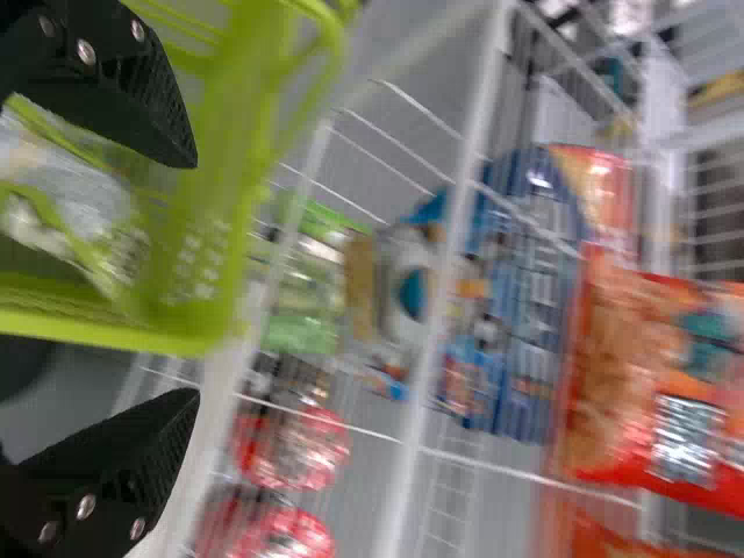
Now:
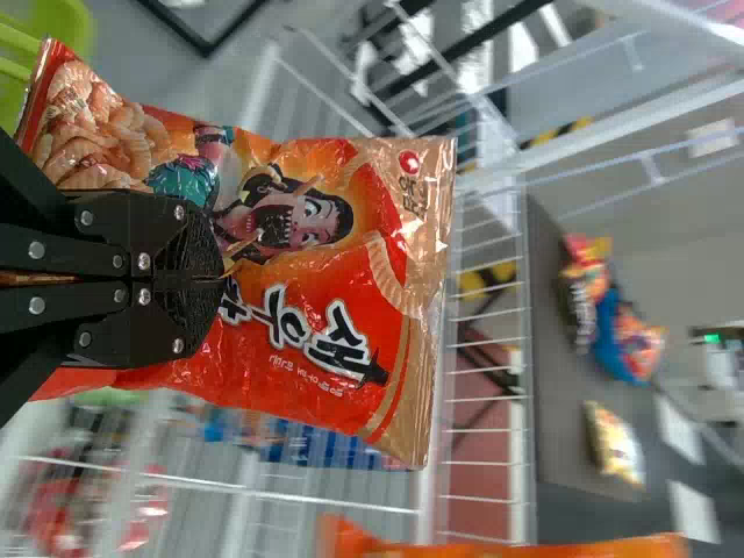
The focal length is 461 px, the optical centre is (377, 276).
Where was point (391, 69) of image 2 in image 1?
[538, 11]
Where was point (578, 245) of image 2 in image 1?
out of view
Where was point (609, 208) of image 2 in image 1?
out of view
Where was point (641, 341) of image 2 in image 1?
out of view
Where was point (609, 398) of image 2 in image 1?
out of view
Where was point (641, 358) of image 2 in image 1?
out of view
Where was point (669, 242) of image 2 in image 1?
out of view
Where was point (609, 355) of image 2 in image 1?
out of view
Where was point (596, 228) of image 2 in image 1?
out of view
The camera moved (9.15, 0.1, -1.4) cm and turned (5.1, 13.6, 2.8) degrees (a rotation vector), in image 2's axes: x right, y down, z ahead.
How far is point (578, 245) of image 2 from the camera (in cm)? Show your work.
Match in image 1: out of view, so can't triangulate
Estimated depth ≈ 139.4 cm
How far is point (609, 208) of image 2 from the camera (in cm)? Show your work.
Match in image 1: out of view, so can't triangulate
Estimated depth ≈ 160.7 cm
